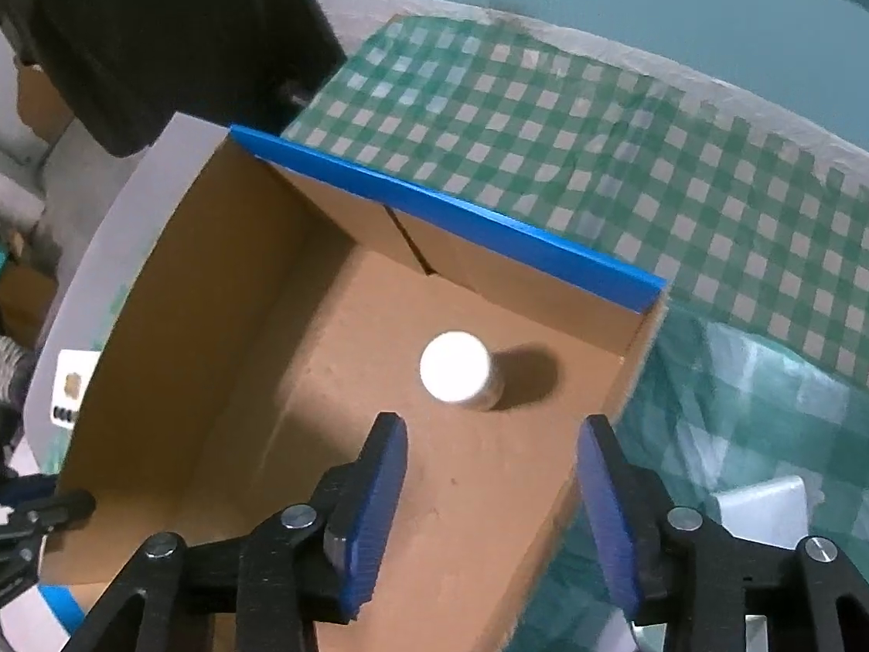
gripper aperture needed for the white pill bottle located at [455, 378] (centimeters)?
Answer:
3.5
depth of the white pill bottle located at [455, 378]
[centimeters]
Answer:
20.4
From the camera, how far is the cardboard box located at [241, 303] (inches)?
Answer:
10.5
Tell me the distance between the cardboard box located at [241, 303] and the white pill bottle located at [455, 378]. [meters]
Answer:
0.156
